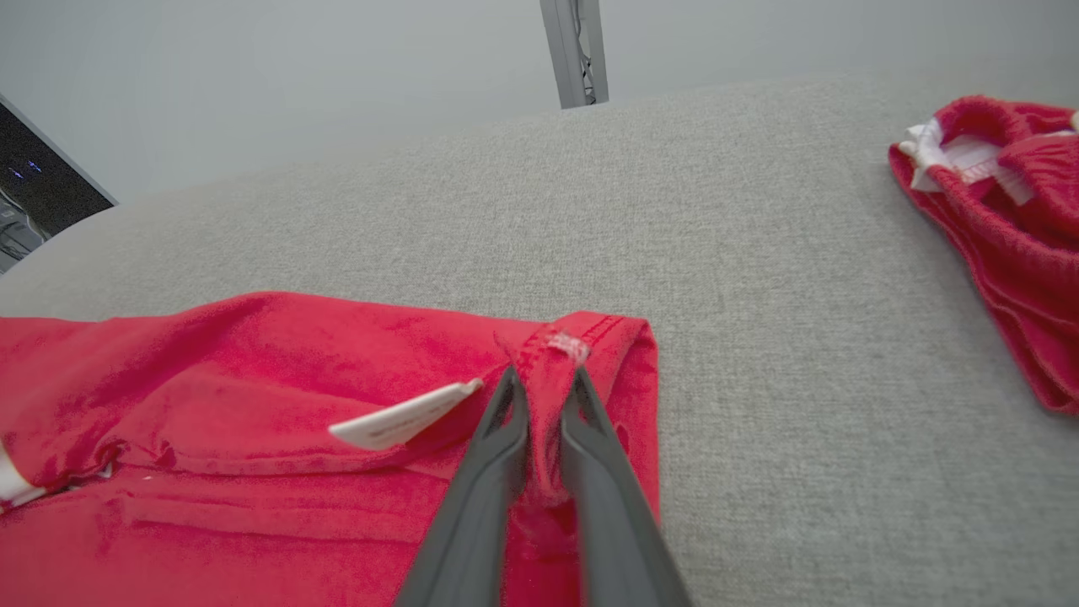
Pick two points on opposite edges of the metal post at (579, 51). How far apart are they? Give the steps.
Actual size ≈ 6.9 cm
Edge pixels: (551, 55), (603, 48)
Size in the image = sqrt((603 - 551)^2 + (55 - 48)^2) = 52 px
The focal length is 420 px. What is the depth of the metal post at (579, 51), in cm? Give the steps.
Depth = focal length * actual size / size in the image = 420 * 6.9 / 52 = 55.7 cm
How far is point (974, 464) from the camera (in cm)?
10.5
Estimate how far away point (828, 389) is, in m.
0.125
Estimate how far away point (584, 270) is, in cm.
18.0
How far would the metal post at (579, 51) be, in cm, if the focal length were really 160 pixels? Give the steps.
Depth = focal length * actual size / size in the image = 160 * 6.9 / 52 = 21.2 cm
